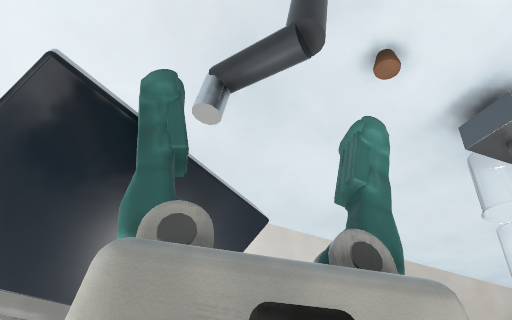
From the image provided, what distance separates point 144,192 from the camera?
0.072 m

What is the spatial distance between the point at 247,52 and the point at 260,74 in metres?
0.014

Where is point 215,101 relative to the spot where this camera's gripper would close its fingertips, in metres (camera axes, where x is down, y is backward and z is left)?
(-0.012, -0.032, 0.029)

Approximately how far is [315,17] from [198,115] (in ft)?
0.267

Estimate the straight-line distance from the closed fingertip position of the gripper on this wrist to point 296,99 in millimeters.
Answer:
424

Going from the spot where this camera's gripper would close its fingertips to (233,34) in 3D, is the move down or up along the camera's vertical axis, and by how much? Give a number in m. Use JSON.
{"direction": "up", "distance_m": 0.184}

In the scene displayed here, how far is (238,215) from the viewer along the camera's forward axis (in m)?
0.159

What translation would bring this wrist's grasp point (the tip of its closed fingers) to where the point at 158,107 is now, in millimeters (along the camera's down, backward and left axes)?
(3, 27, 40)

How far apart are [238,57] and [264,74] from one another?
0.018m

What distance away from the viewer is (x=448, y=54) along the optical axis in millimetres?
403

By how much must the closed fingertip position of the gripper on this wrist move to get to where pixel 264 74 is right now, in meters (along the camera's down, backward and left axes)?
(-0.027, -0.031, 0.001)

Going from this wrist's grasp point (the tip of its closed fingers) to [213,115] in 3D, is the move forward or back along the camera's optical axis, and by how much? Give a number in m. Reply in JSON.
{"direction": "forward", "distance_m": 0.035}

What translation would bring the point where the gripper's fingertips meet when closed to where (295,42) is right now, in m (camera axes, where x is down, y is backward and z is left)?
(-0.037, -0.012, -0.014)

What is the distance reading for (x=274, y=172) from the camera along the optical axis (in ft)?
2.495

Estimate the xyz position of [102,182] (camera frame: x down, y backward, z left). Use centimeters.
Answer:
(0.9, -11.3, 6.5)

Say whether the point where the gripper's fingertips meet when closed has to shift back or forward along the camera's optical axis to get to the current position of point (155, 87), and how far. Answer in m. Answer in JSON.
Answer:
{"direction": "back", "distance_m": 0.024}

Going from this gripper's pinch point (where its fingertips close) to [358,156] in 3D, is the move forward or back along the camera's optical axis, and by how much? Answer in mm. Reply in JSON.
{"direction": "back", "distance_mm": 19}

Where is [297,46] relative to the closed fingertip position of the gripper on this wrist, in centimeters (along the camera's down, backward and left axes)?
(-3.6, -1.3, -1.5)

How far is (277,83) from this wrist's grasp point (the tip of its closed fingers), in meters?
0.403

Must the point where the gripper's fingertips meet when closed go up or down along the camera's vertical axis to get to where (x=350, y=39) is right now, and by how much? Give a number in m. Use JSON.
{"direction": "up", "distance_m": 0.163}
